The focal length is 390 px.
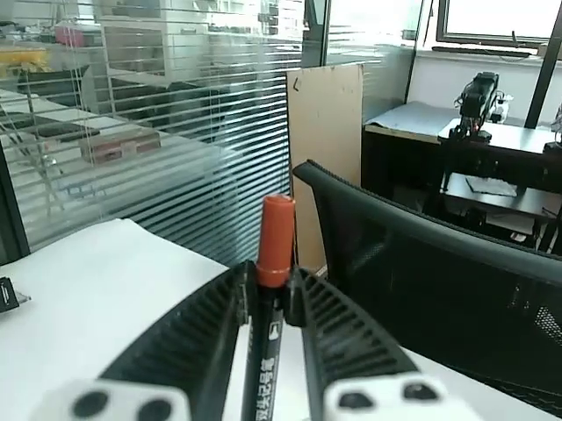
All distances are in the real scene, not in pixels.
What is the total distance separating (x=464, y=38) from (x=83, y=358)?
2.043m

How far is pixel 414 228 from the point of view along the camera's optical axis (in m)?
0.444

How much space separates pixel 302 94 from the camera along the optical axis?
106.3cm

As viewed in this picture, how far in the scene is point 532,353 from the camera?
487mm

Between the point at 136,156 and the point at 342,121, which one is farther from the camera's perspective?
the point at 342,121

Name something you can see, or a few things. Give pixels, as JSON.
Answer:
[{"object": "black mesh chair", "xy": [421, 255]}]

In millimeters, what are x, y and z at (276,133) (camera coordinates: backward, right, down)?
(-1157, -39, -226)

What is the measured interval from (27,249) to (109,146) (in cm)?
22.9

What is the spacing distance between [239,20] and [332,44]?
1.408 feet

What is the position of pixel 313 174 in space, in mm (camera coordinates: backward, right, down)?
(-520, 32, -47)

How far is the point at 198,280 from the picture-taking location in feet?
2.025

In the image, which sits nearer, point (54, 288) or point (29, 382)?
point (29, 382)

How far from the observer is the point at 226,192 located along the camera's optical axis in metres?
1.048

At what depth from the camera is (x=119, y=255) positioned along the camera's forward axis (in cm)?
66.9

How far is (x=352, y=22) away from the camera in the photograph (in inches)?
51.81

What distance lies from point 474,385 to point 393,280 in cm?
16.4

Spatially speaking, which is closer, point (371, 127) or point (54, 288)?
point (54, 288)

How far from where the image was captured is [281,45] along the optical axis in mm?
1072
